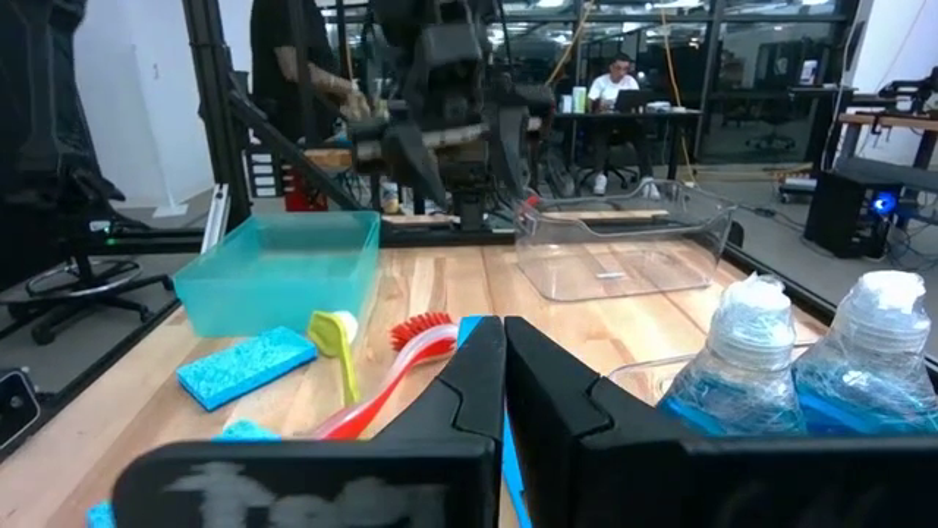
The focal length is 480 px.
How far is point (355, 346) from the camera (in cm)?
48.2
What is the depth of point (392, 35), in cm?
40.7
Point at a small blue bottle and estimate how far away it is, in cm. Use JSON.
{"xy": [861, 374], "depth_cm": 19.6}
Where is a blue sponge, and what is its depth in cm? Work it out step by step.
Pixel: (229, 373)
Opposite edges: (189, 392), (302, 336)
Span in the image = sqrt((302 - 189)**2 + (392 - 336)**2) = 126 px
Real span ~ 10.5 cm
Distance from the camera = focal length * real span / span in the image = 480 * 10.5 / 126 = 40.0 cm
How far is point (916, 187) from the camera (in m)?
2.655
